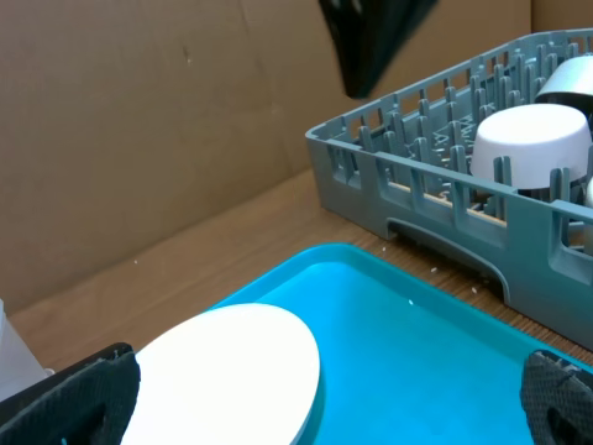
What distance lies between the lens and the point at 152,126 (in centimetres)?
56.7

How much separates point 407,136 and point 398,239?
195mm

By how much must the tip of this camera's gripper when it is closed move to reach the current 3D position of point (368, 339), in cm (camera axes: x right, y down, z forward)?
(5.2, 6.2, 23.2)

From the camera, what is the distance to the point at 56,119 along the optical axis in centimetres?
51.7

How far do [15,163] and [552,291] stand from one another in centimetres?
58.8

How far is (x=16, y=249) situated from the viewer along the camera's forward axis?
0.54 meters

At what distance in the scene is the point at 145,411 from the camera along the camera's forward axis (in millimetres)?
317

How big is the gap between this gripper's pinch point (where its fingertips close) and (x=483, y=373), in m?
0.22

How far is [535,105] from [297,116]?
0.37 m

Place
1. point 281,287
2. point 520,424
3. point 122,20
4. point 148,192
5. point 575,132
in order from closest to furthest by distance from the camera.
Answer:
point 520,424 < point 575,132 < point 281,287 < point 122,20 < point 148,192

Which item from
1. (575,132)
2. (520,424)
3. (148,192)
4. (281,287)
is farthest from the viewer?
(148,192)

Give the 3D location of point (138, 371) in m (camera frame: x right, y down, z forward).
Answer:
(-0.038, 0.036, 0.101)

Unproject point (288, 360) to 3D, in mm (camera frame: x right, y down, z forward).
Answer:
(-6, 108, 317)

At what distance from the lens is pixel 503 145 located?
365 millimetres

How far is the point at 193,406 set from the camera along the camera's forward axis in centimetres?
31.1

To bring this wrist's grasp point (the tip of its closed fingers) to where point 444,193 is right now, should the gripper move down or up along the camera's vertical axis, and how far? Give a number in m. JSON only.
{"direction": "up", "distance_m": 0.061}

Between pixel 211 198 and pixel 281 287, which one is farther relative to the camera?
pixel 211 198

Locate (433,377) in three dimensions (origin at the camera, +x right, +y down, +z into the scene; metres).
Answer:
(0.097, 0.111, 0.277)

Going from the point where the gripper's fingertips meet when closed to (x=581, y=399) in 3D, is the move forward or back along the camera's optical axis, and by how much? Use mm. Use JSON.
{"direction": "back", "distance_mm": 25}

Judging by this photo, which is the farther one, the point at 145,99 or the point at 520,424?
the point at 145,99

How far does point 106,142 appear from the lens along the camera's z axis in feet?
1.80

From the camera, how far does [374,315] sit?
34.9 cm

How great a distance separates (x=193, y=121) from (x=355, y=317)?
384 millimetres

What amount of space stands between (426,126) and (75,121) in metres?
0.46

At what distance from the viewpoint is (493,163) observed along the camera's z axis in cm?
37.4

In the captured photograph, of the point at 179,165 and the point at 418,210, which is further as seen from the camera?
the point at 179,165

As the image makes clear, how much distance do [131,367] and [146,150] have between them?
1.716 ft
